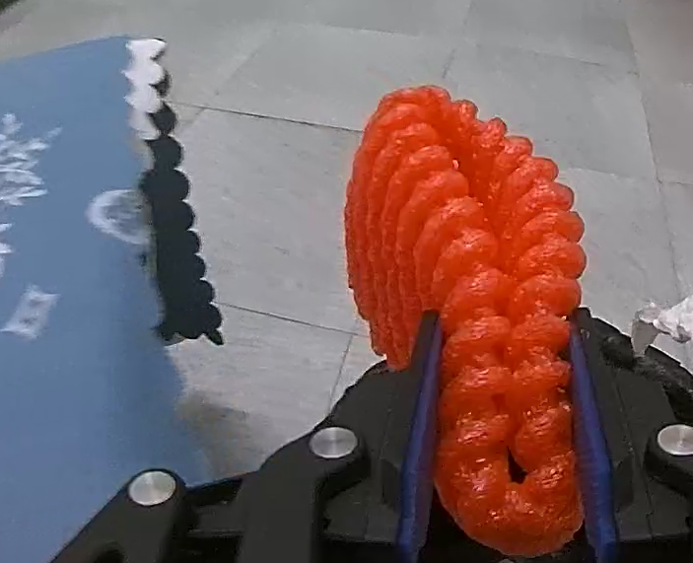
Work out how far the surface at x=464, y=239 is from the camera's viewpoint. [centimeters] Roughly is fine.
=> 12 cm
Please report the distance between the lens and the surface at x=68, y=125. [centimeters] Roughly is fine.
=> 33 cm
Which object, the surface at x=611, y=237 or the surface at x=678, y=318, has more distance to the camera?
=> the surface at x=611, y=237
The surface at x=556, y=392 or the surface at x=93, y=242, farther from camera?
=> the surface at x=93, y=242
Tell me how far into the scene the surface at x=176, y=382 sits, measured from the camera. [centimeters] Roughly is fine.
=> 23 cm
